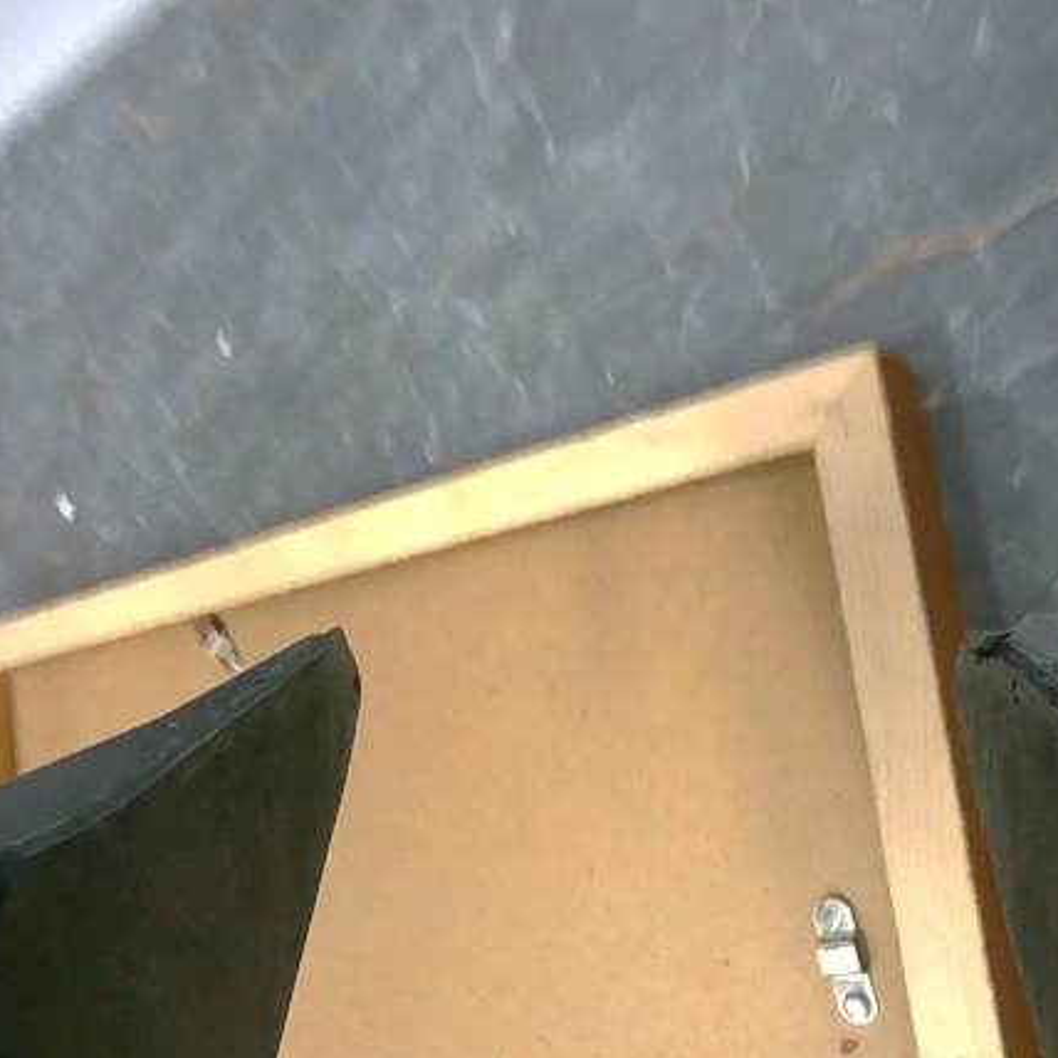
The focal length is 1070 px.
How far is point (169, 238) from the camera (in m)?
0.342
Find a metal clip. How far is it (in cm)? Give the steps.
Location: (841, 957)
Edge pixels: (825, 898), (859, 1028)
Span in pixels = √((859 − 825)² + (1028 − 898)²) = 134 px
Actual span ≈ 2.5 cm
Depth = focal length × actual span ÷ span in pixels = 1070 × 2.5 ÷ 134 = 20.0 cm
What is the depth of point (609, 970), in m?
0.234
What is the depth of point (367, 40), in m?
0.296
